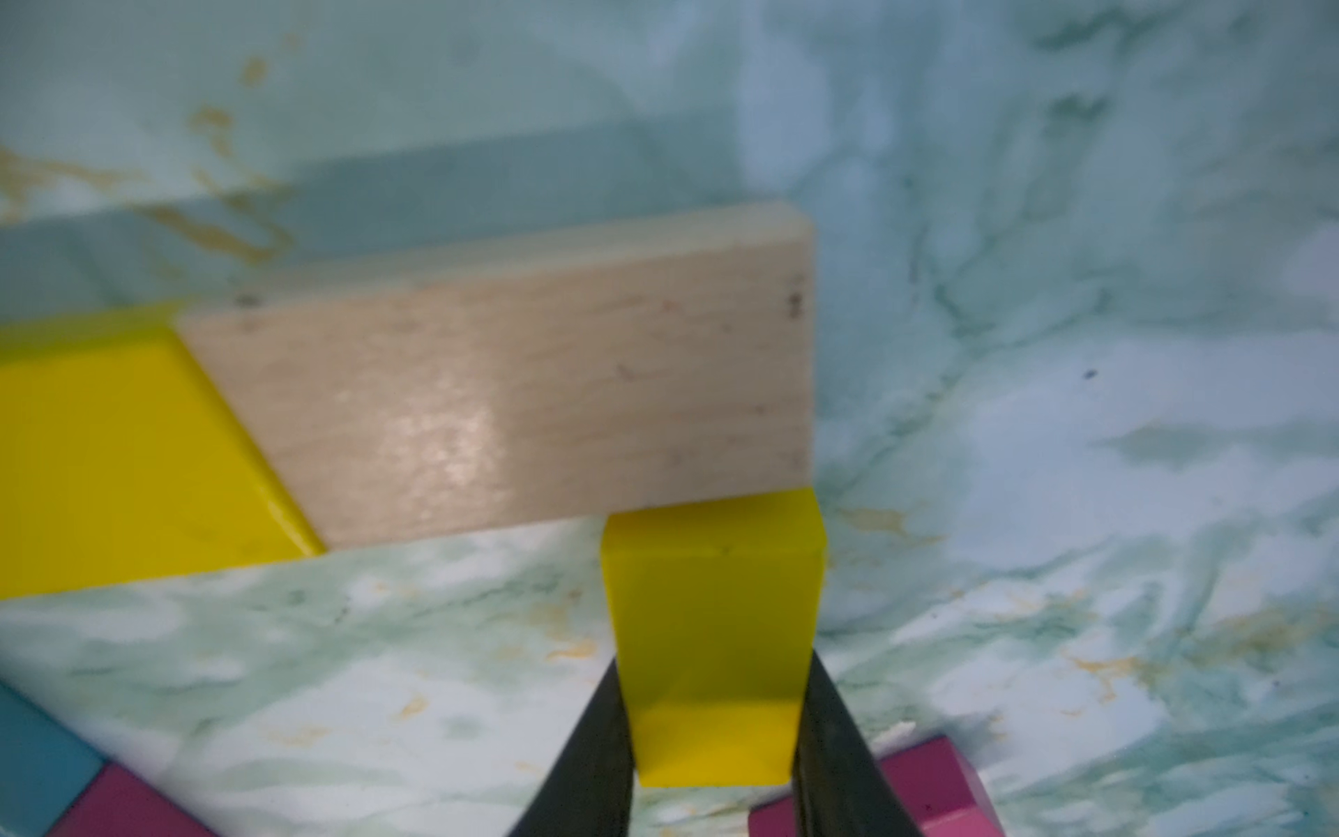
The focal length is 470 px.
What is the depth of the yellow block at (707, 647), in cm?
7.1
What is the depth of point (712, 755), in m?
0.082
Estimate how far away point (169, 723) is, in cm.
9.5
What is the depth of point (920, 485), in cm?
7.8
